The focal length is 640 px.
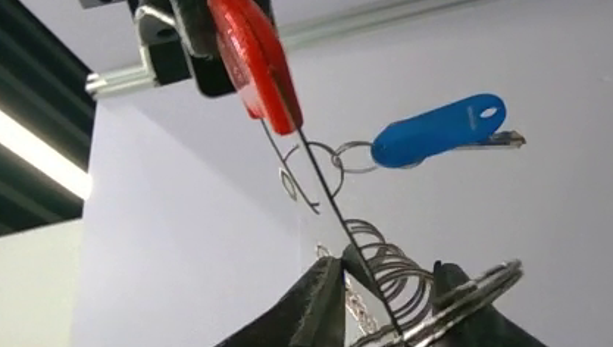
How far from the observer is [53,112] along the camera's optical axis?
2894mm

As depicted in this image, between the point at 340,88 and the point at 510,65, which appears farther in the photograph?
the point at 340,88

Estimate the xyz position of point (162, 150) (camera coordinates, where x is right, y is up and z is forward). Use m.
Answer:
(-0.225, 0.036, 1.062)

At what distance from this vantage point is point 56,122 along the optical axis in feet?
9.485

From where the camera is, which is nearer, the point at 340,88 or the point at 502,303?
the point at 502,303

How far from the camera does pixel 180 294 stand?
931 mm

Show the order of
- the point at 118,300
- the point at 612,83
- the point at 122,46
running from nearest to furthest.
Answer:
1. the point at 612,83
2. the point at 118,300
3. the point at 122,46

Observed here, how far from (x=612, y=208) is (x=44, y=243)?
95.7 cm

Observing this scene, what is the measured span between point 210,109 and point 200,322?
35.2cm

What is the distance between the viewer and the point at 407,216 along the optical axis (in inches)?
33.30

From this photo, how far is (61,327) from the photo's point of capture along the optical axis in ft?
3.528

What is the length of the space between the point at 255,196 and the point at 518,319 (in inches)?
16.61

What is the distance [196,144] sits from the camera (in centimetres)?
104.1

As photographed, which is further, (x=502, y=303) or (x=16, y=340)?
(x=16, y=340)

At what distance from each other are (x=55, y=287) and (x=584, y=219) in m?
0.874

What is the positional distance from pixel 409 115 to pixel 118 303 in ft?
1.655

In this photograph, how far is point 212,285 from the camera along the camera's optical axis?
0.918 metres

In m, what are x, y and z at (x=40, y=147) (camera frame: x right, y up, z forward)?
(-1.057, 0.101, 2.739)

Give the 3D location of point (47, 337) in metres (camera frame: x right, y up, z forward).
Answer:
(-0.421, -0.272, 1.107)

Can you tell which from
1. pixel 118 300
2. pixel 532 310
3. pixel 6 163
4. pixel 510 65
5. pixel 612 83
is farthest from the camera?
pixel 6 163

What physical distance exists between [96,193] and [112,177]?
0.036 metres

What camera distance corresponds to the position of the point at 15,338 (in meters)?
1.132

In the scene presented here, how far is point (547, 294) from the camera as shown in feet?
2.391
